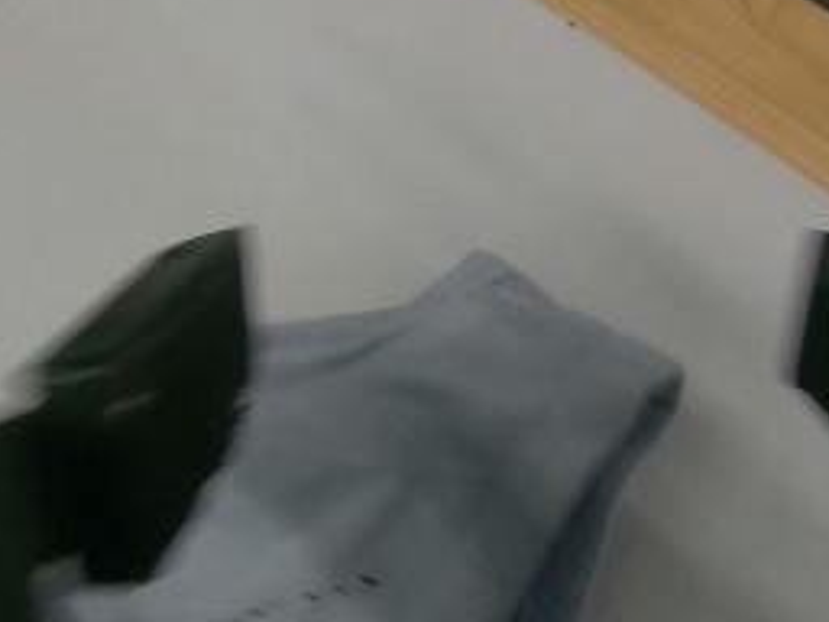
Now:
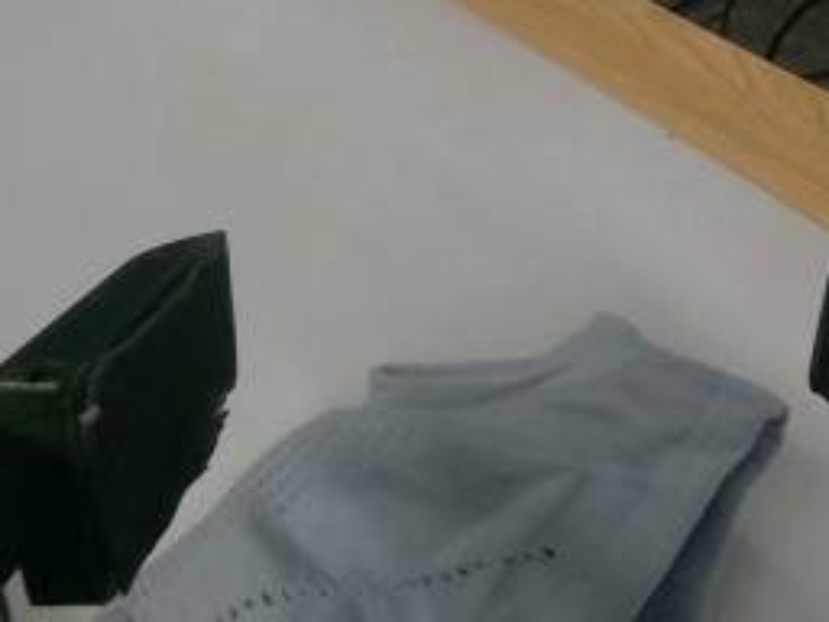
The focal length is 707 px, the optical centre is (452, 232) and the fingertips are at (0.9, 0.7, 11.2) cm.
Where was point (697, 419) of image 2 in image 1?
[562, 396]
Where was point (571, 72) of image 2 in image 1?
out of view
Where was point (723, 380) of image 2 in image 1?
[602, 339]
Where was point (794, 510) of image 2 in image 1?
[694, 476]
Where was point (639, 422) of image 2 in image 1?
[491, 400]
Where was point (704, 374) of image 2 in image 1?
[576, 332]
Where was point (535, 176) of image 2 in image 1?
[408, 76]
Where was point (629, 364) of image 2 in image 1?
[484, 324]
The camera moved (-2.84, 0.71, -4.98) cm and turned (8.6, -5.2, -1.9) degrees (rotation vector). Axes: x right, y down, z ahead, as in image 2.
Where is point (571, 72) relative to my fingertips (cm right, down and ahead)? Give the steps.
Same point in image 1: out of view, so can't triangulate
Depth by eye ≈ 34.9 cm
Right of the camera = (x - centre x) * depth / focal length = (571 - 452) * 34.9 / 707 = 5.9 cm
Down from the camera = (y - centre y) * depth / focal length = (72 - 232) * 34.9 / 707 = -7.9 cm
From the fingertips = (right, down, depth) - fingertips = (5.9, -7.9, 34.9) - (0.9, 0.7, 11.2) = (5.0, -8.6, 23.7) cm
Would closing now pinch that exact spot? no
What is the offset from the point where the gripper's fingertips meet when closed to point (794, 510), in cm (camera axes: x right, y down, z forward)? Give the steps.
Same point in image 1: (694, 476)
Lens distortion: small
Corrected for the turn = (694, 476) rotated by (-8.6, 5.2, 1.9) degrees = (777, 625)
Parallax in y = 625 - 510 = 115 px
Pixels from centre = 625 - 232 = 393 px
Depth = (focal length * move down - pixels from centre * move ahead) / parallax = (707 * 0.71 - 393 * (-4.98)) / 115 = (501.97 - (-1957.14)) / 115 = 2459.11 / 115 = 21.4 cm
Right of the camera ≈ 10.5 cm
Down from the camera ≈ 8.5 cm
From the fingertips = (right, down, depth) - fingertips = (10.5, 8.5, 21.4) - (0.9, 0.7, 11.2) = (9.6, 7.8, 10.2) cm
Would closing now pinch that exact spot? no
